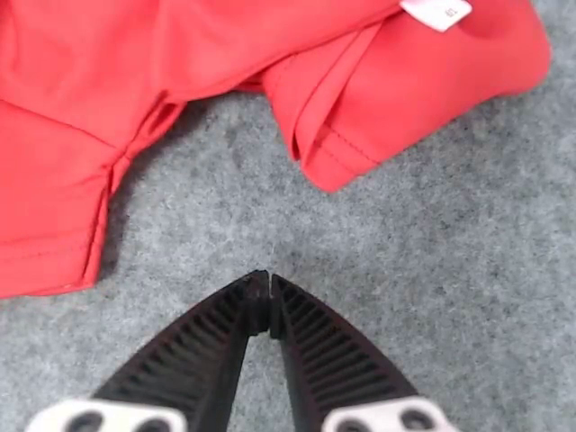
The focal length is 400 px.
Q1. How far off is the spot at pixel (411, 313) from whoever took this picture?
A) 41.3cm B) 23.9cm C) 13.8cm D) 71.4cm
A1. C

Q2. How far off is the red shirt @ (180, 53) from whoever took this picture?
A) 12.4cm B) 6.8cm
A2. A

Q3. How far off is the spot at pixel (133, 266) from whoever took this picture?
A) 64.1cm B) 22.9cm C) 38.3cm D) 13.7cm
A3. D

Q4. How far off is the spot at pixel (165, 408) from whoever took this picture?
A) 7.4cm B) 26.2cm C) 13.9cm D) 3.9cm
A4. A

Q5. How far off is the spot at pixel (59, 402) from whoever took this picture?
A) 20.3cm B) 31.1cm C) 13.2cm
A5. C

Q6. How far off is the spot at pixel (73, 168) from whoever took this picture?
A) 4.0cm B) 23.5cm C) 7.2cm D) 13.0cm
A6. D

